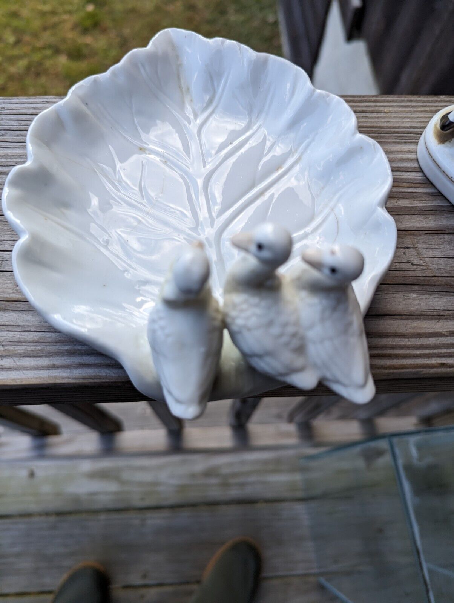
### which is deeper the white bird figurine @ column 186, row 334 or pixel column 415, row 325
pixel column 415, row 325

### Who's closer to the camera, pixel column 31, row 248 or pixel column 364, row 387?
pixel column 364, row 387

### Find the distance between pixel column 239, row 377 and the camera. (Unit: cm) No need to be exact.
~25 centimeters

### Please determine how far apart pixel column 239, row 377 and the white bird figurine @ column 186, row 334 are. (Unit: cm) No need to be exact.
~4 centimeters

